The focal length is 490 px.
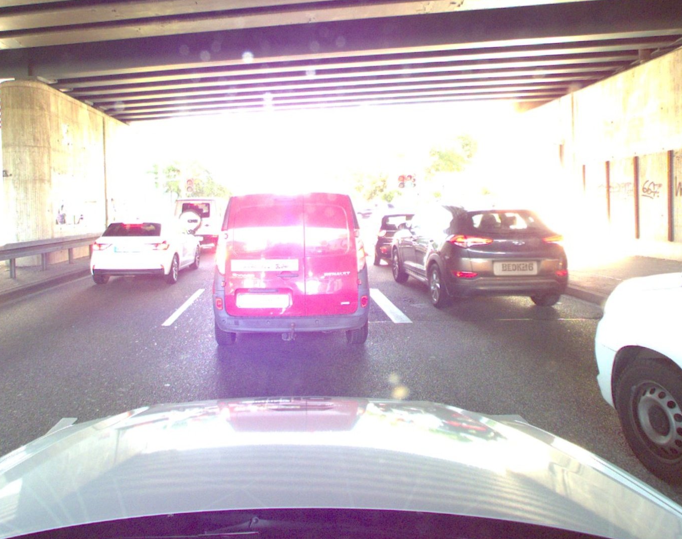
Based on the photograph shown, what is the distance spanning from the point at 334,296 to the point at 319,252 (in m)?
0.48

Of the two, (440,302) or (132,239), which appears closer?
(440,302)

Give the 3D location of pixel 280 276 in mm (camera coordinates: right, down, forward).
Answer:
(-682, 61, 5212)

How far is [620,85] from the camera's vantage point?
12.9m

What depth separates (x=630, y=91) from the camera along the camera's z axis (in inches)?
495

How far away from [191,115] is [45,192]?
8068mm

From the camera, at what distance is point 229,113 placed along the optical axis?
1852 centimetres

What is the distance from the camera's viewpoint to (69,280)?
403 inches

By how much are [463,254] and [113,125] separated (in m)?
14.4

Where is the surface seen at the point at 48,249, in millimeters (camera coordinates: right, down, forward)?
(-6647, -432, 10306)

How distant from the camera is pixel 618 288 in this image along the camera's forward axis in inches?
135

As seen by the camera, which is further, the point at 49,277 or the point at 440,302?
the point at 49,277

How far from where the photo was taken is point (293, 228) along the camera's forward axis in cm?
520

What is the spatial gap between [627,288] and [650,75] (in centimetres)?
1114

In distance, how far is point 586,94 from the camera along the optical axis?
47.0ft

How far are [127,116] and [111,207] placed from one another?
12.7ft

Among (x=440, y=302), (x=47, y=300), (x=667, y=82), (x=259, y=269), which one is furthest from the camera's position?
(x=667, y=82)

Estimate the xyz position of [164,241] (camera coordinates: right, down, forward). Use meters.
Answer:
(-3.71, -0.57, 9.71)

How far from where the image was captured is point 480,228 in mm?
7273

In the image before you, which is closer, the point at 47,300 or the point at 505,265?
the point at 505,265

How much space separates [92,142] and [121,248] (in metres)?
7.18

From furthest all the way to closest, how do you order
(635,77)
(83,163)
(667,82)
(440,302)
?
1. (83,163)
2. (635,77)
3. (667,82)
4. (440,302)

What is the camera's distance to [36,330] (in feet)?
20.0
